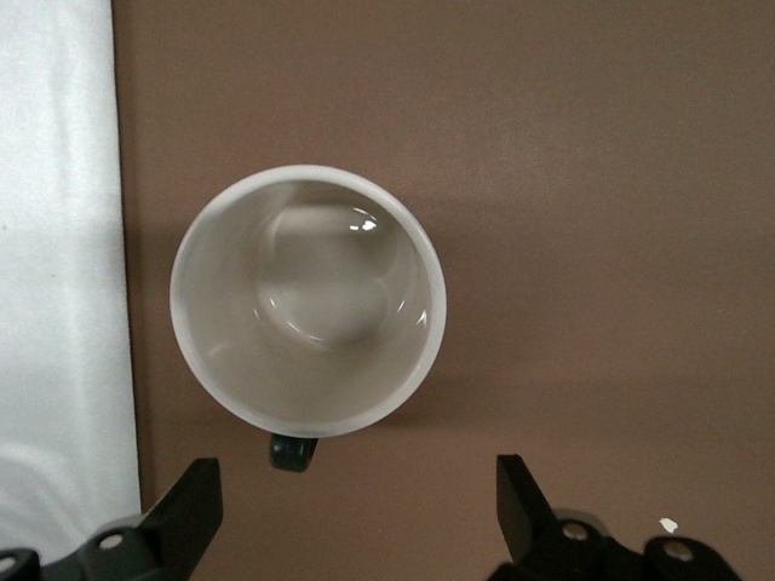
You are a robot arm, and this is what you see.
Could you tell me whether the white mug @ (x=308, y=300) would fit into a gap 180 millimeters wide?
yes
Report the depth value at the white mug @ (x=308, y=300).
247 millimeters
